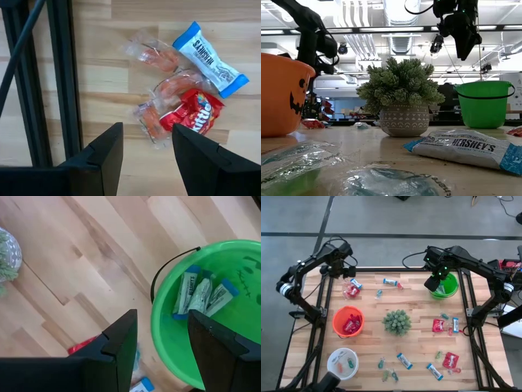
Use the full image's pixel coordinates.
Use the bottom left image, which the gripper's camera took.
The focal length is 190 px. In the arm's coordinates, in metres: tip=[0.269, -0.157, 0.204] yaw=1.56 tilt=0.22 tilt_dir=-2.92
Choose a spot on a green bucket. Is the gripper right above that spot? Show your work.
Green bucket: at (241, 318)
Where the gripper would land: (164, 296)
Gap right in the image ≈ 0.120 m
Gap up in the image ≈ -0.050 m
Image right, in the arm's axes = (cos(yaw), sin(yaw)) = (cos(1.56), sin(1.56)) = (0.011, 1.000)
Image up, in the arm's axes = (-sin(yaw), cos(yaw)) = (-1.000, 0.011)
Move = gap right × image right + gap up × image up = 0.120 × (0.011, 1.000) + (-0.050) × (-1.000, 0.011) = (0.051, 0.119) m
Target = tip + move = (0.269, -0.157) + (0.051, 0.119) = (0.320, -0.038) m
Distance to move = √(0.051² + 0.119²) = 0.129 m
Lined up (within 0.02 m)? 0.129 ≥ 0.02, so no
